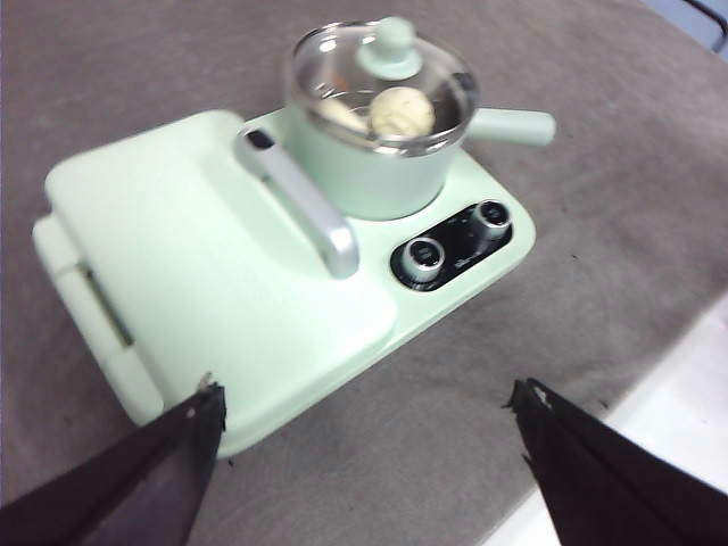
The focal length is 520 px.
<question>Compute the depth of the steamer located at (375, 170) in camera coordinates. Don't use digits.</question>
<answer>forty centimetres</answer>
<question>Compute the depth of the ridged bun located at (400, 112) in camera coordinates. Don't use digits.</question>
<answer>forty-two centimetres</answer>
<question>Compute the depth of point (559, 201) in camera coordinates. Don't use digits.</question>
<answer>fifty-eight centimetres</answer>
